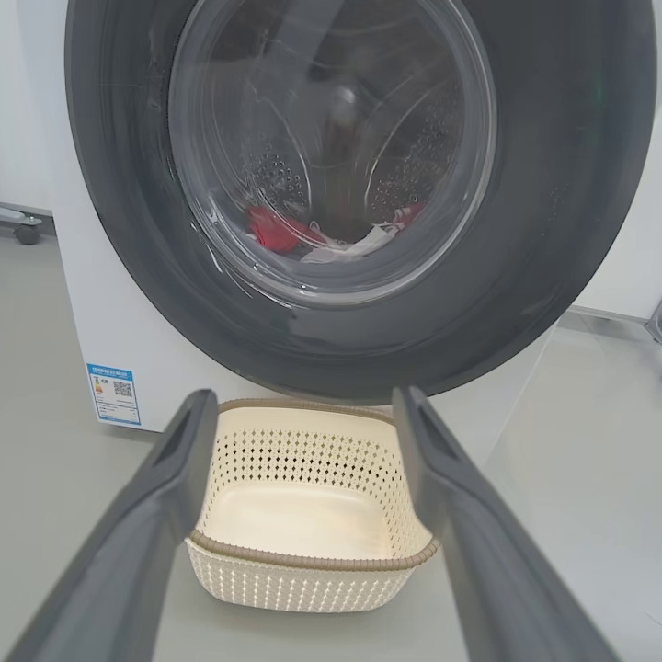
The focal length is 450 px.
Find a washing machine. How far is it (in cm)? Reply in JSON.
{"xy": [345, 166], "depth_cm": 50.4}
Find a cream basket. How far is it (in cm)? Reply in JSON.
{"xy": [312, 541], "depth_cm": 57.2}
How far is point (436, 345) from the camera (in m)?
0.45
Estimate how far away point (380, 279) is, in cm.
49.0
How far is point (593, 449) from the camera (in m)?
0.80
